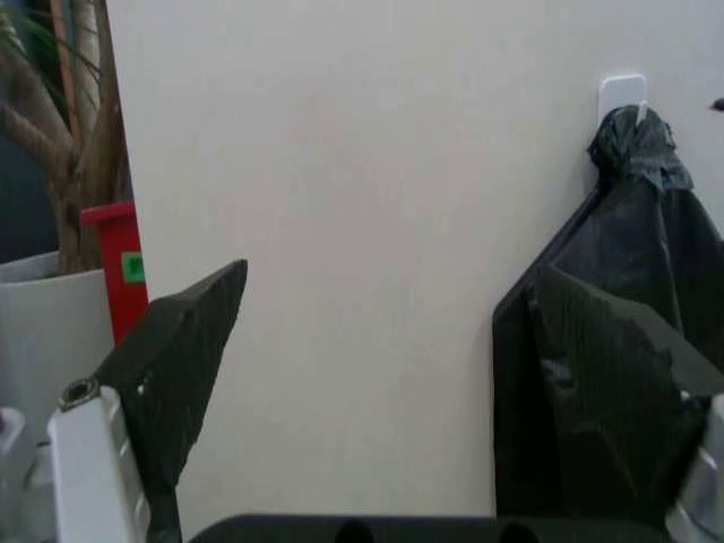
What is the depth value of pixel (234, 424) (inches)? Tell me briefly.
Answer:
In camera coordinates, pixel (234, 424) has a depth of 19.9 inches.
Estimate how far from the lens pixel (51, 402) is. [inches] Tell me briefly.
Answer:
The camera sees pixel (51, 402) at a depth of 26.9 inches.
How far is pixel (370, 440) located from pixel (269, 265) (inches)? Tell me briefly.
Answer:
From pixel (370, 440) to pixel (269, 265) it is 8.8 inches.
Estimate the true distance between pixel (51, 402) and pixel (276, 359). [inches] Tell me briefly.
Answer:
Straight-line distance, pixel (51, 402) to pixel (276, 359): 20.5 inches.
